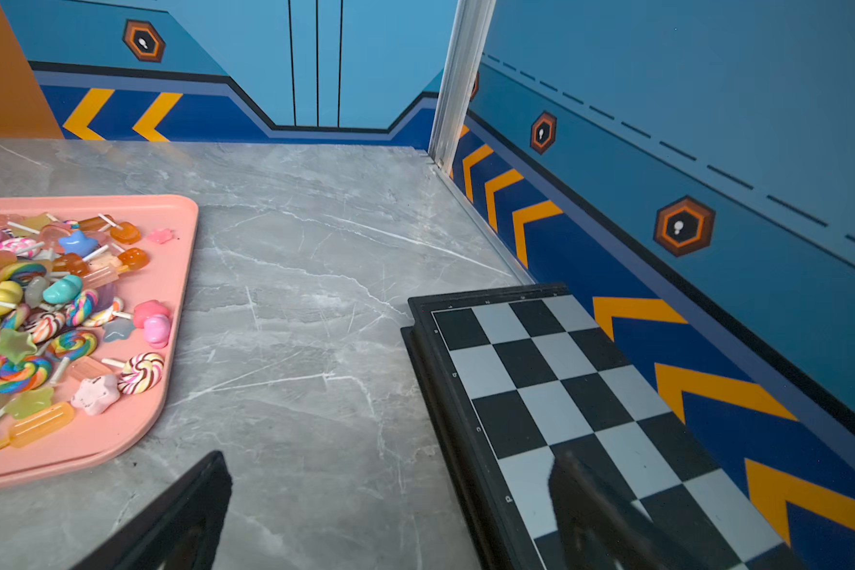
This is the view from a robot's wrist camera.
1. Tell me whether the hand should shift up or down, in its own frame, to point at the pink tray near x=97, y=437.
It's down.
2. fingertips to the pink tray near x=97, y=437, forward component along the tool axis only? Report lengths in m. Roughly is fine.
Roughly 0.07 metres.
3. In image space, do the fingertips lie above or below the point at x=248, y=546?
In the photo, the fingertips are above the point at x=248, y=546.
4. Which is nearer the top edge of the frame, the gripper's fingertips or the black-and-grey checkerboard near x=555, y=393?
The black-and-grey checkerboard near x=555, y=393 is closer to the top edge than the gripper's fingertips.
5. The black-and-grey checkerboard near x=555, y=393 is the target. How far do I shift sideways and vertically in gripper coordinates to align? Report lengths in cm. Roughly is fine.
Shift 11 centimetres right and 8 centimetres down.
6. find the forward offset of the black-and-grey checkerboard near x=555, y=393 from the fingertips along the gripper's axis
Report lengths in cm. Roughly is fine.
About 11 centimetres, forward only.
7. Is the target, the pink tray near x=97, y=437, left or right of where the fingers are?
The pink tray near x=97, y=437? left.
